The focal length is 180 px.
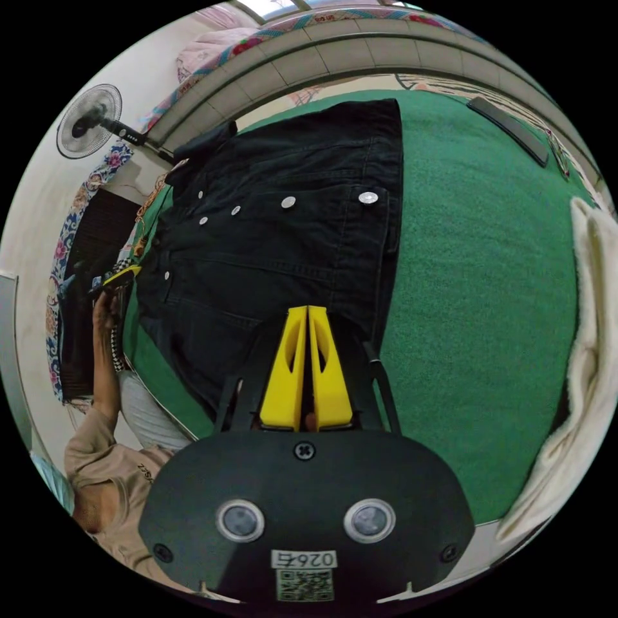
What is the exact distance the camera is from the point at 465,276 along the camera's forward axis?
0.451ft

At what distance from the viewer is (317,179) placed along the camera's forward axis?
0.207m

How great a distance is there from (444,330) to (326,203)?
0.636ft

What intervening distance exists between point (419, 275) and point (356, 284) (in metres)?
0.064

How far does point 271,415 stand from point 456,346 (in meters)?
0.171

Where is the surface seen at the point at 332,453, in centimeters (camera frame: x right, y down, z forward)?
(0.6, 4.2, 4.3)

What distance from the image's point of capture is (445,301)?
145 millimetres

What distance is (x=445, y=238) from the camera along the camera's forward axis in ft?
0.485

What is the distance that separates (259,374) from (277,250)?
0.586ft

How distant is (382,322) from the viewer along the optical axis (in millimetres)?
166

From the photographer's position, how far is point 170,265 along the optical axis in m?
0.342

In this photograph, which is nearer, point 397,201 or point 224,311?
point 397,201

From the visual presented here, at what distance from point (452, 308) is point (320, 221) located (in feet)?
0.563

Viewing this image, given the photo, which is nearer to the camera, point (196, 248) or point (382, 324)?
point (382, 324)

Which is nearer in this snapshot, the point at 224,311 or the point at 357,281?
the point at 357,281

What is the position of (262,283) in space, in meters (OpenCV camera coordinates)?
(-0.060, -0.036, 0.219)

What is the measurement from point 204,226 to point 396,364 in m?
0.395

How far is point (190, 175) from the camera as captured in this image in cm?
35.1

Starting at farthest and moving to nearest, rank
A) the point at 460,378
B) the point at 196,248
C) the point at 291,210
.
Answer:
the point at 196,248 → the point at 291,210 → the point at 460,378

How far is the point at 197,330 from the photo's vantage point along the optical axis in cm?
26.1

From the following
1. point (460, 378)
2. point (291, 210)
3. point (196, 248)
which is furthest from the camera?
point (196, 248)

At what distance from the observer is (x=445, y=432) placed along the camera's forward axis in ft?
0.418

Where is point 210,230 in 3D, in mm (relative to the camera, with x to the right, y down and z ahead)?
(-187, -152, 286)
